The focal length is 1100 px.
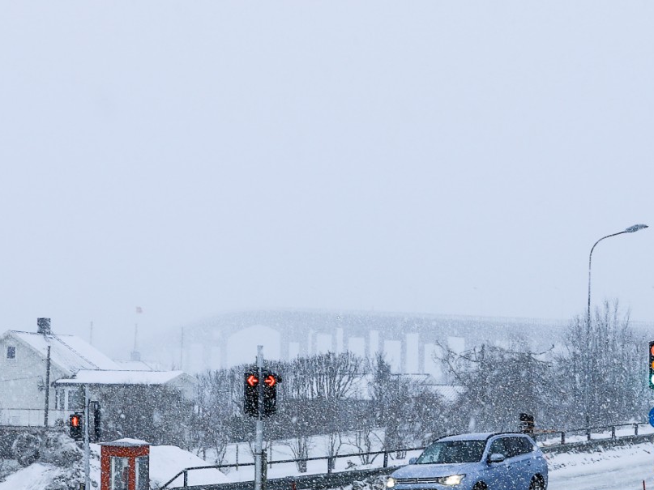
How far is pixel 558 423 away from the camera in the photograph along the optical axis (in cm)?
6641

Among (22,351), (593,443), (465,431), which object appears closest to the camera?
(593,443)

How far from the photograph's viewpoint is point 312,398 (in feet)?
218

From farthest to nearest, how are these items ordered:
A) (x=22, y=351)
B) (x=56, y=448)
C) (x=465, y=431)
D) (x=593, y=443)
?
(x=22, y=351), (x=465, y=431), (x=56, y=448), (x=593, y=443)

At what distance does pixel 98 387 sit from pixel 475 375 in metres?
24.0

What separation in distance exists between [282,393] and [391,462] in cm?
2587

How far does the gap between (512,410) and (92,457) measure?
28.9 meters

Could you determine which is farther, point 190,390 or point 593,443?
point 190,390

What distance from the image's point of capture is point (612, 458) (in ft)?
125

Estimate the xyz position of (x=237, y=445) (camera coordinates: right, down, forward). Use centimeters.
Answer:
(-544, 1227, 6705)

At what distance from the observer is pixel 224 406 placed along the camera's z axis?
7581 centimetres

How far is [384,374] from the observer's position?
71238mm

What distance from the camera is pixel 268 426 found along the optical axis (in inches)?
2638

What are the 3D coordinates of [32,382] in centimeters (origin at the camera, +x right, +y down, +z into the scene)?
(-1958, 932, 7494)

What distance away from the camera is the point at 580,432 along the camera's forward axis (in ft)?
136

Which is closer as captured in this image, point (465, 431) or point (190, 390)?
point (465, 431)

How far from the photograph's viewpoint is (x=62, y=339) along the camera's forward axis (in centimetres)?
7864

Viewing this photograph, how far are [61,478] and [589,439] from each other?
62.3 ft

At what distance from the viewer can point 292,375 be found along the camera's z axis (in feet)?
231

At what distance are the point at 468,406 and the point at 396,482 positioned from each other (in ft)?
141

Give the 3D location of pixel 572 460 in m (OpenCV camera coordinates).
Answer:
(8.41, 7.40, 36.68)

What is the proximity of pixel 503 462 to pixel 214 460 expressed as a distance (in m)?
40.8

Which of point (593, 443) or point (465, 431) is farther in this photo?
point (465, 431)
